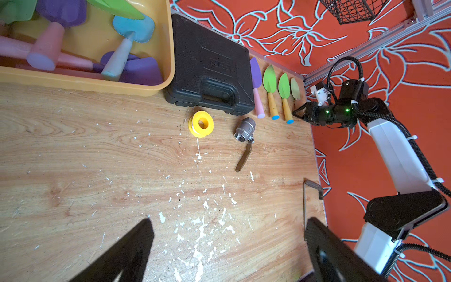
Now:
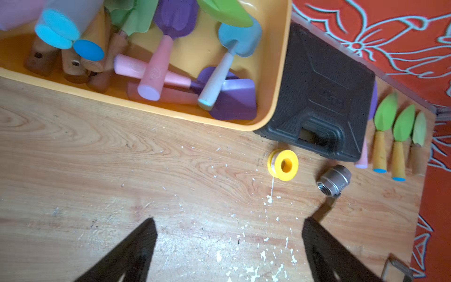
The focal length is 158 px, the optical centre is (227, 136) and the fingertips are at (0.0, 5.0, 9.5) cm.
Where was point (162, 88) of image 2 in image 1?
[57, 62]
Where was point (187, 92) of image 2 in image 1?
[89, 72]
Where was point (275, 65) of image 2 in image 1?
[167, 43]
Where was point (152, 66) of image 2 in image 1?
[40, 42]
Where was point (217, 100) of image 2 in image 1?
[123, 74]
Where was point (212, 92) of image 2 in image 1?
[115, 66]
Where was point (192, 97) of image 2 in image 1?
[97, 74]
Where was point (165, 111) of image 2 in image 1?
[62, 77]
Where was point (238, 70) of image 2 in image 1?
[139, 53]
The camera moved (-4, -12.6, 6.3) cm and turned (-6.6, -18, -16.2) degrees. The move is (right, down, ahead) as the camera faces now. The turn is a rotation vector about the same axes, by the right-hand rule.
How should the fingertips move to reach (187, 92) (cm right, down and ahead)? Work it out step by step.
Match in image 1: (89, 72)
Lens distortion: small
With the camera's turn undone = (89, 72) rotated by (6.6, 18, 16.2) degrees = (175, 37)
Parallax in y = 37 - 92 = -55 px
Pixels from centre = 37 - 136 = -99 px
Depth = (focal length * move down - pixels from centre * move ahead) / parallax = (158 * (-12.6) - (-99) * 6.3) / (-55) = (-1990.8 - (-623.7)) / (-55) = -1367.1 / (-55) = 24.9 cm
Right of the camera ~ -6.4 cm
Down from the camera ~ -6.5 cm
From the fingertips = (right, down, depth) - fingertips = (-6.4, -6.5, 24.9) - (0.0, 5.0, 9.5) = (-6.4, -11.5, 15.4) cm
Between the fingers? no
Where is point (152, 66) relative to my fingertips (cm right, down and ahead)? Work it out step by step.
Match in image 1: (40, 42)
Lens distortion: small
With the camera's turn undone = (40, 42) rotated by (6.6, 18, 16.2) degrees = (147, 6)
Parallax in y = 6 - 66 = -60 px
Pixels from centre = 6 - 136 = -130 px
Depth = (focal length * move down - pixels from centre * move ahead) / parallax = (158 * (-12.6) - (-130) * 6.3) / (-60) = (-1990.8 - (-819)) / (-60) = -1171.8 / (-60) = 19.5 cm
Right of the camera ~ -9.4 cm
Down from the camera ~ -8.0 cm
From the fingertips = (right, down, depth) - fingertips = (-9.4, -8.0, 19.5) - (0.0, 5.0, 9.5) = (-9.4, -13.0, 10.0) cm
Between the fingers? no
